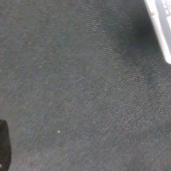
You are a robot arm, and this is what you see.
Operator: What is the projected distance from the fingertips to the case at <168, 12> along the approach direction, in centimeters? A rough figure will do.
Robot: 13 centimeters
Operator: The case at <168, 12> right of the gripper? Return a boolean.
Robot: true
